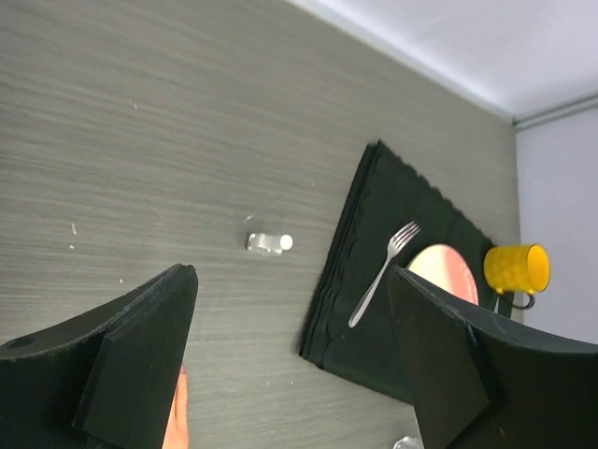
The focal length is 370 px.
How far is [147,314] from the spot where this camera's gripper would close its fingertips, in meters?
0.064

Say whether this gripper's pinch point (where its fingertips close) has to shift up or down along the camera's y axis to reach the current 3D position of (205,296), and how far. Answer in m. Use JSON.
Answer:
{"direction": "down", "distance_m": 0.060}

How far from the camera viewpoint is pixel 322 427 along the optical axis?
478 millimetres

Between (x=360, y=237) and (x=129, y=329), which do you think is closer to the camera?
(x=129, y=329)

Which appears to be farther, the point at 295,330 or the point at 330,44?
the point at 330,44

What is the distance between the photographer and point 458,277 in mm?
656

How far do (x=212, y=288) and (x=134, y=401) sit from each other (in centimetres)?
33.5

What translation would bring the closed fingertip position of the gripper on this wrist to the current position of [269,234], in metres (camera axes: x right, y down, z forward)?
(-0.035, -0.008, 0.319)

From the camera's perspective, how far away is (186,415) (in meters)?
0.386

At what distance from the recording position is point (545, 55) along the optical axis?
67.3cm

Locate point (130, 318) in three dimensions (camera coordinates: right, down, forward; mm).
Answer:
(-41, 22, 89)

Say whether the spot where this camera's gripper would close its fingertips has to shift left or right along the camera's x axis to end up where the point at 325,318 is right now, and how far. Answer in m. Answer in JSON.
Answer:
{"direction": "right", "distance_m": 0.038}

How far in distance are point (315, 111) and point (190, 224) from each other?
0.251 m

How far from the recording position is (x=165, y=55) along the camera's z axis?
41.9cm

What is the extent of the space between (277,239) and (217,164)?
0.393 feet

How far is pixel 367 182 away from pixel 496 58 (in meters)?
0.388

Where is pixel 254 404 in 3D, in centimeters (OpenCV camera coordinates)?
(-5.3, 20.9, 42.9)

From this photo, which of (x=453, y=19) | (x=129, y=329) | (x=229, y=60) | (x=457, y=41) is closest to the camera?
(x=129, y=329)

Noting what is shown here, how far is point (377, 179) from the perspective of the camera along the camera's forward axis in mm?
576

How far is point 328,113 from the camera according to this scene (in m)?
0.547

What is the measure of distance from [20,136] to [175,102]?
0.155 metres

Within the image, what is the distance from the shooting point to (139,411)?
0.306 ft

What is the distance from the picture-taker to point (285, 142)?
49.7 cm

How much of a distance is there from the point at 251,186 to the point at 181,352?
347 mm

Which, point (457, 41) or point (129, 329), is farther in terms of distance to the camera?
point (457, 41)

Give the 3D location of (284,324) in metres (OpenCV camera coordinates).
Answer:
(-0.019, 0.123, 0.464)

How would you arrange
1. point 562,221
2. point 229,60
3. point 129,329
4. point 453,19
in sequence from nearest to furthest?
point 129,329 < point 229,60 < point 453,19 < point 562,221
